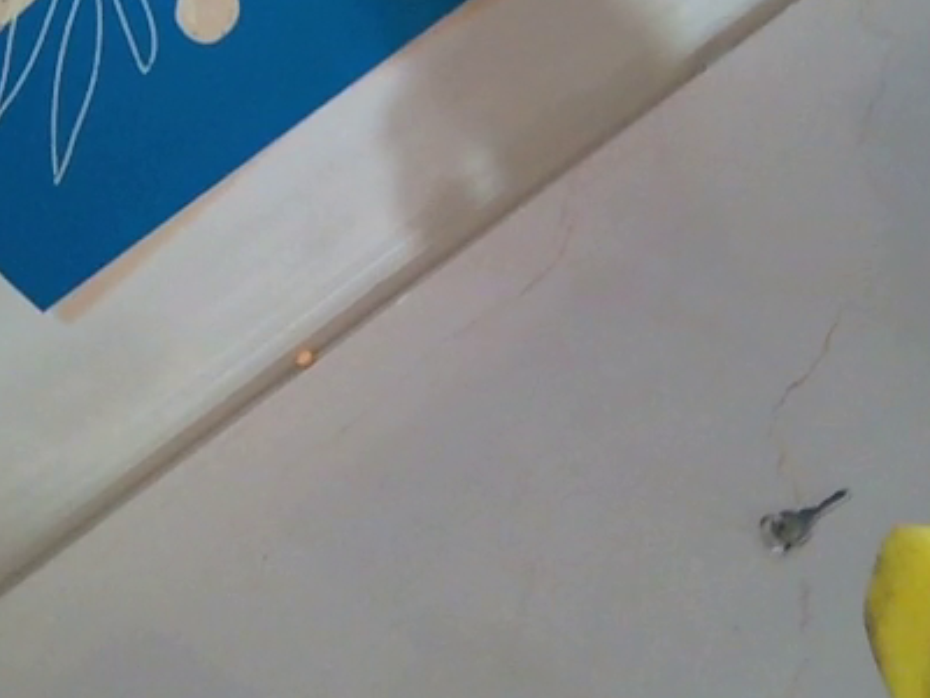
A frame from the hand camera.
TCP to the small metal pin along tool axis ... 0.212 metres
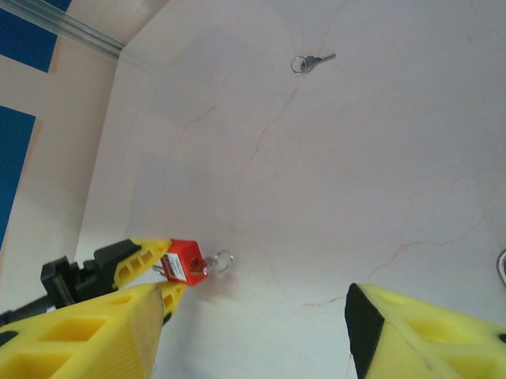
TCP to the red padlock along tool axis ... 0.148 metres
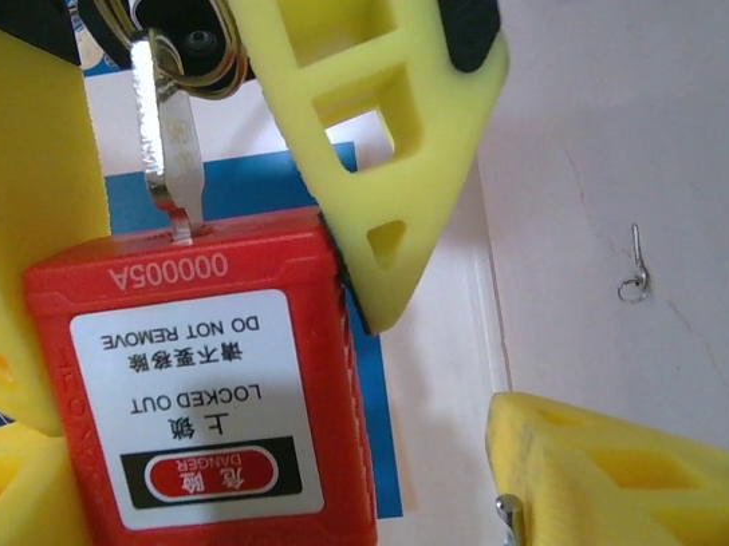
TCP to the small metal pin located at column 638, row 284 along tool axis ... 0.164 metres
